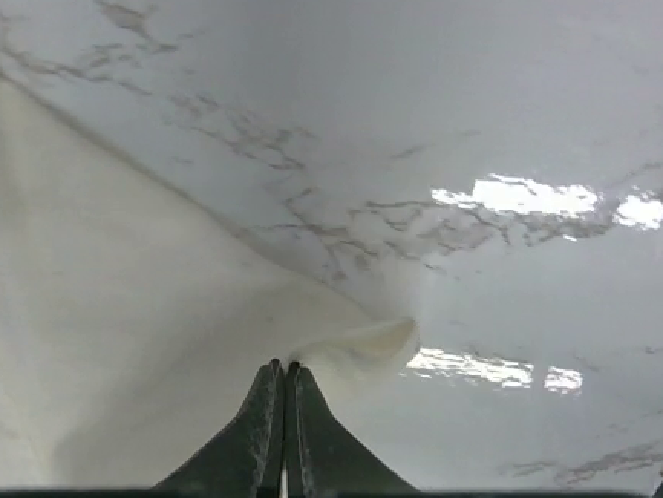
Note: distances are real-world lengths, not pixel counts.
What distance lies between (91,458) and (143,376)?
0.195ft

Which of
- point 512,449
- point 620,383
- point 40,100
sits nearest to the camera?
point 40,100

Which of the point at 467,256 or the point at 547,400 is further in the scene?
the point at 547,400

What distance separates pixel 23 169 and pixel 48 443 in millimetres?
123

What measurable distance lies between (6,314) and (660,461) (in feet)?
0.726

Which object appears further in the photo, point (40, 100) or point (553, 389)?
point (553, 389)

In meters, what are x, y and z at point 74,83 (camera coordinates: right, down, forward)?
(-0.064, -0.041, 0.149)

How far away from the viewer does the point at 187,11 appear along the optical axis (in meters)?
0.137

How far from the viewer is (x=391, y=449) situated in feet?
0.675

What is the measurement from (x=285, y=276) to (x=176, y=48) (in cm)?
6.7

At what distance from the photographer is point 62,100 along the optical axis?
0.152 metres

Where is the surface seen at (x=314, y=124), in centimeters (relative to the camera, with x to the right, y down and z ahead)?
(-0.4, -3.0, 14.8)

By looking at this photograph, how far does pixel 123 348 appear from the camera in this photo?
195 mm

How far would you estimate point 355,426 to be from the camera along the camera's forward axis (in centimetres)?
20.2

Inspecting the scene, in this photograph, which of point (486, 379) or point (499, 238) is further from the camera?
point (486, 379)

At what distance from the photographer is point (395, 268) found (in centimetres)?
16.7

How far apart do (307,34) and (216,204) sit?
0.167 ft

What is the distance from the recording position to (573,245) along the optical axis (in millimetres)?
157

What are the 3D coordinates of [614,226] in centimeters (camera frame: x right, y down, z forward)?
(7.0, -0.5, 15.3)

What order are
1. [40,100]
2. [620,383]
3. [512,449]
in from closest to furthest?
[40,100]
[620,383]
[512,449]

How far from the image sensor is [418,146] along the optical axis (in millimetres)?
148

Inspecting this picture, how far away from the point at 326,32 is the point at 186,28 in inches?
1.28

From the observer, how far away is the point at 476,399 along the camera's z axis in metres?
0.189
